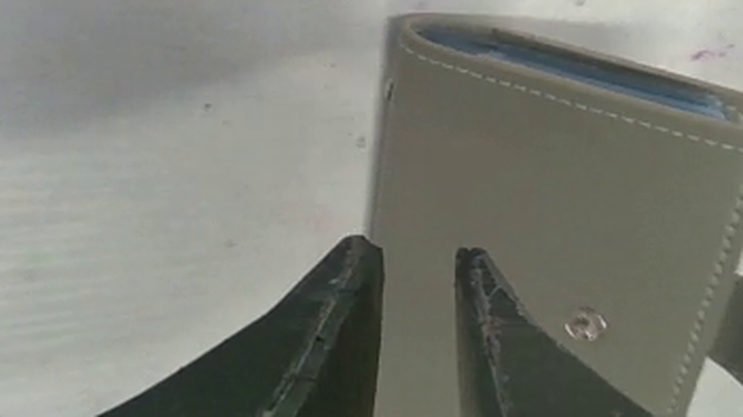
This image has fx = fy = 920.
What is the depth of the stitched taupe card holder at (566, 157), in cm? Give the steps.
Real size ≈ 7.8 cm
Opposite edges: (370, 229), (740, 253)
Apparent size = √((740 − 370)² + (253 − 229)²) = 371 px
Distance from the camera = focal length × real size / apparent size = 920 × 7.8 / 371 = 19.3 cm
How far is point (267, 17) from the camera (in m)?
0.18
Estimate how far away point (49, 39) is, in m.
0.16
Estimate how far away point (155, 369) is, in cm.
21.0
